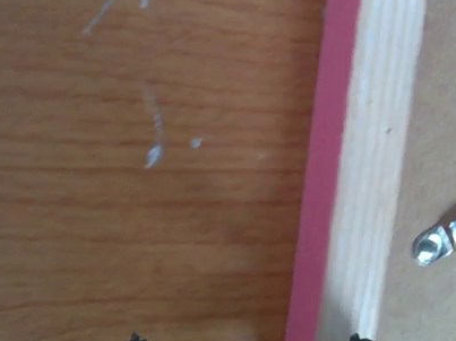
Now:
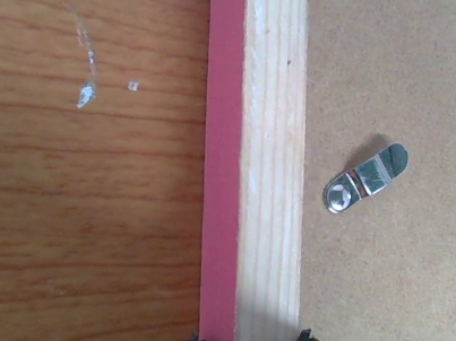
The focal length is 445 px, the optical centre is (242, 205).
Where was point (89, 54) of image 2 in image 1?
[156, 118]
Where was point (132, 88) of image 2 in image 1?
[196, 145]
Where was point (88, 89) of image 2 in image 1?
[156, 150]
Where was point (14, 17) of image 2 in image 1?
[92, 93]
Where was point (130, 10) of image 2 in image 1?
[193, 71]
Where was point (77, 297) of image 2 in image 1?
[150, 324]
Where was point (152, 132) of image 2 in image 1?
[213, 183]
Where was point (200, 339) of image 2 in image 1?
on the gripper
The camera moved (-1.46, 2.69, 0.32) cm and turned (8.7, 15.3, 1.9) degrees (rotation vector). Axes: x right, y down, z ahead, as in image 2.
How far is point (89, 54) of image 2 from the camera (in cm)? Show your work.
Same point in image 1: (156, 118)
Lens distortion: small
Without the rotation = (156, 118) rotated by (-8.7, -15.3, -1.9) degrees = (23, 187)
Shift in y = 187 - 54 = 133 px
Pixels from centre = 187 - 205 = -18 px
Depth = (focal length * move down - pixels from centre * move ahead) / shift = (445 * 2.69 - (-18) * 0.32) / 133 = (1197.05 - (-5.76)) / 133 = 1202.81 / 133 = 9.0 cm
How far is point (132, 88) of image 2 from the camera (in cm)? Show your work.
Same point in image 1: (196, 145)
Lens distortion: small
Without the rotation = (196, 145) rotated by (-8.7, -15.3, -1.9) degrees = (69, 215)
Shift in y = 215 - 88 = 127 px
Pixels from centre = 215 - 205 = 10 px
Depth = (focal length * move down - pixels from centre * move ahead) / shift = (445 * 2.69 - 10 * 0.32) / 127 = (1197.05 - 3.2) / 127 = 1193.85 / 127 = 9.4 cm
